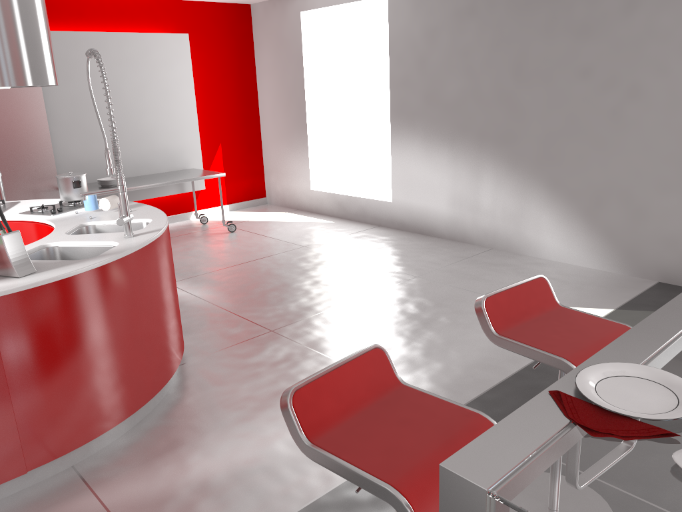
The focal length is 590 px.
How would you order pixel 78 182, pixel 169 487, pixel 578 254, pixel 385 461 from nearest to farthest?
pixel 385 461, pixel 169 487, pixel 78 182, pixel 578 254

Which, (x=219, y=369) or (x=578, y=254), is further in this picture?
(x=578, y=254)

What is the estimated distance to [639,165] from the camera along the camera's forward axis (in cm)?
450

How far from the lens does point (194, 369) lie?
3.50 metres

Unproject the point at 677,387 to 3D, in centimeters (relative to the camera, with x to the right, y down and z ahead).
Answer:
(64, 25, 112)

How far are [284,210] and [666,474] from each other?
7094 millimetres

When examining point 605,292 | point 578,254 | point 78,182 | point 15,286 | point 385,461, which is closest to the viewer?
point 385,461

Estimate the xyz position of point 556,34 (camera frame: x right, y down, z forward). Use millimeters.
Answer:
(1730, -1778, 4742)

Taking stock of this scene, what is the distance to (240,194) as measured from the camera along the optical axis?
7.99m

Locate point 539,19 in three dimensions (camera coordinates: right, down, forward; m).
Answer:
(1.62, -1.93, 4.82)

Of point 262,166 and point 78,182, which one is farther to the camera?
point 262,166

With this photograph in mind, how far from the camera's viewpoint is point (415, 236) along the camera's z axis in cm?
622

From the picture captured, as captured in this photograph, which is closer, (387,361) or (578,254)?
(387,361)

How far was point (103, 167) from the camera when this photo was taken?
640 cm

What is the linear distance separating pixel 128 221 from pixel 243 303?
1660mm

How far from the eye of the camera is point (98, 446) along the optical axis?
2.74 m

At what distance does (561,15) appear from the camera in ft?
15.3

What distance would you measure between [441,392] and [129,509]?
1.60m

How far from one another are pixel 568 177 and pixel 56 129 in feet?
16.3

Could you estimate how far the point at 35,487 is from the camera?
2507 millimetres

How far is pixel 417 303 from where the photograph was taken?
437cm

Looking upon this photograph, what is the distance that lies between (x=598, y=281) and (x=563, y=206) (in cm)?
73

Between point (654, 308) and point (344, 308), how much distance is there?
2.15m
